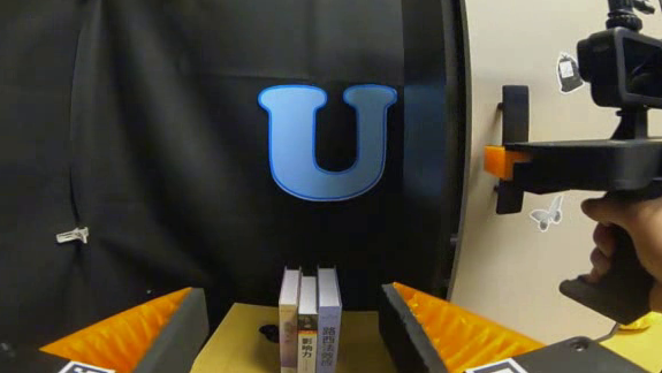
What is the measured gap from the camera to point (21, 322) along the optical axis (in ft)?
1.845

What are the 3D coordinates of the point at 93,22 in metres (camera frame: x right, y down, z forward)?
(-0.617, -0.458, 0.717)

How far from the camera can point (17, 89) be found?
0.549 meters

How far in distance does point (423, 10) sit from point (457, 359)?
0.514 m

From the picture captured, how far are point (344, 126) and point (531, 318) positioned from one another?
61.3 cm

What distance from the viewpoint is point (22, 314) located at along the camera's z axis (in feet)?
1.876

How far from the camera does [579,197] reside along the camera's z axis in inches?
15.58

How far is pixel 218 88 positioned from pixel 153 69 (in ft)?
0.587

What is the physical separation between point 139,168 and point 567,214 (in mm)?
906

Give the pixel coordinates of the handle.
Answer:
(515, 113)

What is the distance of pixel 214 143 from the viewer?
0.852 metres

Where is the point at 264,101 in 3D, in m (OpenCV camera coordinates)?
(-0.155, -0.222, 0.825)

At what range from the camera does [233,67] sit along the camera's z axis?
2.648ft

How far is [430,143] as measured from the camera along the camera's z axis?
1.588ft

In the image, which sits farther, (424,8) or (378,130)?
(378,130)

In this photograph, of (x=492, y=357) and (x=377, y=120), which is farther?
(x=377, y=120)

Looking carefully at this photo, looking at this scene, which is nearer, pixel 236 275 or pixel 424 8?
pixel 424 8

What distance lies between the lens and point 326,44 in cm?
80.8
